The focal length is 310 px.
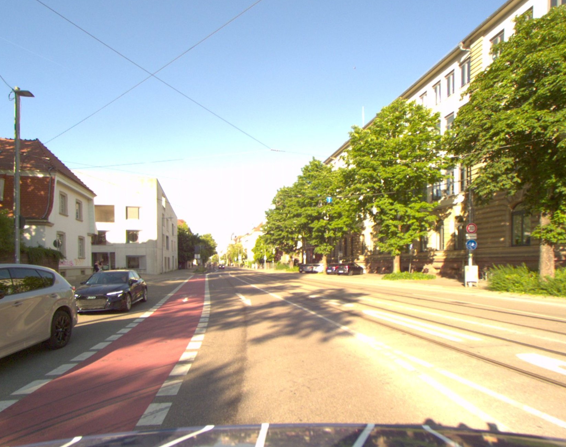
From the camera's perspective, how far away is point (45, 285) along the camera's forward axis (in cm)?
564

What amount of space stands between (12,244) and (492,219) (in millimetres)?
30229

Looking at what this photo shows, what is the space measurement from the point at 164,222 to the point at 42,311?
48790 mm

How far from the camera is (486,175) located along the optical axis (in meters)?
14.1

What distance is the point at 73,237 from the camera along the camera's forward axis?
24.6m

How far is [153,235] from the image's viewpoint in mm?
43305

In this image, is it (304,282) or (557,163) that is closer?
(557,163)

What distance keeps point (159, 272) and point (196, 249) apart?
1159 inches

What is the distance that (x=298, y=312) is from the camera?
10.1m

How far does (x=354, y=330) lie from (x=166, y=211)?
166ft

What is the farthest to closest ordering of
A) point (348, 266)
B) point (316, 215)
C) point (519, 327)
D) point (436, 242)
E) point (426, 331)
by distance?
point (316, 215), point (348, 266), point (436, 242), point (519, 327), point (426, 331)

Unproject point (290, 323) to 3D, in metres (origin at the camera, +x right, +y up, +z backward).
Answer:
(0.19, -2.76, -8.32)

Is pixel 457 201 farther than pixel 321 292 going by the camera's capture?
Yes

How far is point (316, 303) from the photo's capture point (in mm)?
12410

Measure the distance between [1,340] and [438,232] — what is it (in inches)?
1283

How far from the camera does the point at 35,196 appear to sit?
67.8 ft

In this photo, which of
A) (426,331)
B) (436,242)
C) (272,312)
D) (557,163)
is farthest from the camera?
(436,242)

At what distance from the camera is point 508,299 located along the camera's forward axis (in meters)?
14.3

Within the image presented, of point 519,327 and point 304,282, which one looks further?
point 304,282

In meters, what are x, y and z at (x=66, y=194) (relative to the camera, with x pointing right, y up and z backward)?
(-16.93, 2.19, -23.94)

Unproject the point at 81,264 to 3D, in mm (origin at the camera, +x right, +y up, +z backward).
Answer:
(-17513, -3525, -25845)

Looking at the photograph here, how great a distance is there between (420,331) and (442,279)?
21793 mm

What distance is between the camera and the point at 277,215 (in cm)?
5619
